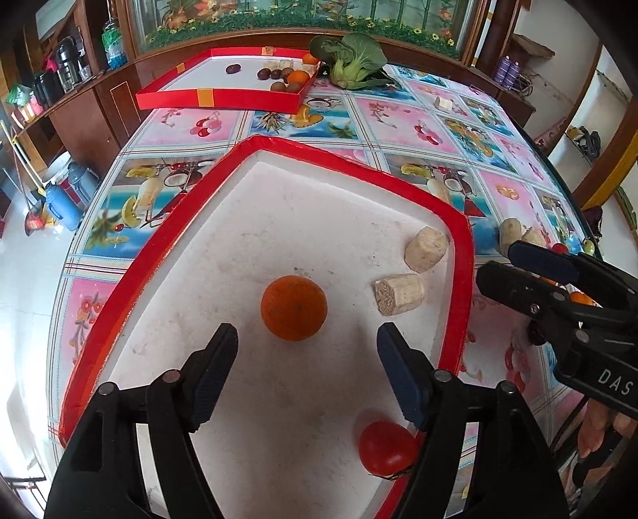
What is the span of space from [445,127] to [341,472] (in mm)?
431

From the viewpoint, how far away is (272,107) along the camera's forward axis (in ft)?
0.862

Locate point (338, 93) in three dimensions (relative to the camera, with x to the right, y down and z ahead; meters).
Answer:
(0.048, -0.260, 0.313)

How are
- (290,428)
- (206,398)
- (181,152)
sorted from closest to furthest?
1. (206,398)
2. (290,428)
3. (181,152)

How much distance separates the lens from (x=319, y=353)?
14.0 cm

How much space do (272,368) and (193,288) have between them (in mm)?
74

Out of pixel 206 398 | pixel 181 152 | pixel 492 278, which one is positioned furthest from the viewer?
pixel 181 152

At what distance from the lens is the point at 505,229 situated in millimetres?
182

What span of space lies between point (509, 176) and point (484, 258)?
203 mm

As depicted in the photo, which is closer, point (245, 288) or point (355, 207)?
point (245, 288)

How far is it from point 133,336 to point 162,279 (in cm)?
4.7

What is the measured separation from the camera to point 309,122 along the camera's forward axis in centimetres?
26.0

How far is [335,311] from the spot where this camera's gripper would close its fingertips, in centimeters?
2.9

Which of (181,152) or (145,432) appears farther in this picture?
(181,152)

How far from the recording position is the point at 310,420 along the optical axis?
0.394 feet

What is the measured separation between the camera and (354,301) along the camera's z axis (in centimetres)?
15.7

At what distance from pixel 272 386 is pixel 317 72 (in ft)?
1.367

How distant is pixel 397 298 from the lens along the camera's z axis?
13.5 cm

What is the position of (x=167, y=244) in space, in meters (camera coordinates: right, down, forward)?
(-0.097, -0.012, 0.151)

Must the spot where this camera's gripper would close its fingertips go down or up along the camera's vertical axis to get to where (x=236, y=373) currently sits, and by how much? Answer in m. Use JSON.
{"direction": "down", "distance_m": 0.031}

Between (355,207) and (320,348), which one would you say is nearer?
(320,348)

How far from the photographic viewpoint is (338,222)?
0.613 feet

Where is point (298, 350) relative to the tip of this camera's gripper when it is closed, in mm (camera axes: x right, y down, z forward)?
(-5, 18, 9)

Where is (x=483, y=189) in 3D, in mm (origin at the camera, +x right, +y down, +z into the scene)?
(215, -87, 233)

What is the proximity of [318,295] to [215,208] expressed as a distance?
0.114m

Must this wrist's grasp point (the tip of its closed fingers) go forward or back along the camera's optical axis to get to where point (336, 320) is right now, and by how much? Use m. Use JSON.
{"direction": "forward", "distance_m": 0.020}

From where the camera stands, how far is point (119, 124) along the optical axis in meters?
0.871
